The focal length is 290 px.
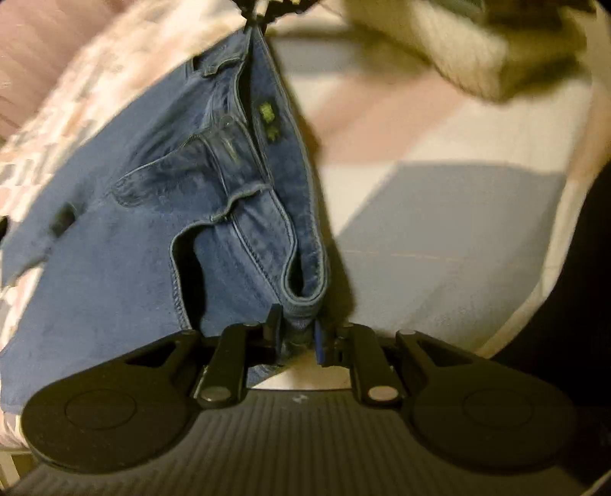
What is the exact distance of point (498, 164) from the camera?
0.506 ft

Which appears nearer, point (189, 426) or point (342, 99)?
point (189, 426)

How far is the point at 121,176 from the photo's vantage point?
25.8cm

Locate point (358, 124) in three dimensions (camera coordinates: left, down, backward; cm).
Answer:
(-4.5, -9.7, -21.2)

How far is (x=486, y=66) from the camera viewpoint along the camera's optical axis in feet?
0.521

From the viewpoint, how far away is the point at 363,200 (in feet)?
0.607

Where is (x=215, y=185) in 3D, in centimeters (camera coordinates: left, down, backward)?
(6.6, -4.6, -20.8)

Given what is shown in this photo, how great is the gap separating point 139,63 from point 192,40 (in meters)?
0.142

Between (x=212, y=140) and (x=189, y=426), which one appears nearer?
(x=189, y=426)

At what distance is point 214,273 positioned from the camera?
200mm

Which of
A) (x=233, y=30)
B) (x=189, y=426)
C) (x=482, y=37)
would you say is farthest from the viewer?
(x=233, y=30)

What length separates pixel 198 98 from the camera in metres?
0.246

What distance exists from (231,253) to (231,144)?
7.8cm

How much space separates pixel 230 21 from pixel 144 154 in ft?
0.915

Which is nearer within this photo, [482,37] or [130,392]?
[130,392]

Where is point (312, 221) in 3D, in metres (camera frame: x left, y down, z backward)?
(-0.007, -0.015, -0.179)

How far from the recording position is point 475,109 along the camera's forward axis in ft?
0.593

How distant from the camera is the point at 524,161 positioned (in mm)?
148

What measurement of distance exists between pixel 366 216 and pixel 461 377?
0.425 feet

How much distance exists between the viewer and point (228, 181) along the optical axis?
7.74 inches

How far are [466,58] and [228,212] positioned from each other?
0.230m

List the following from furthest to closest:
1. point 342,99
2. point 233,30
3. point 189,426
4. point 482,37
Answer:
point 233,30, point 342,99, point 482,37, point 189,426

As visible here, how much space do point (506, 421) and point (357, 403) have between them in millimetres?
38
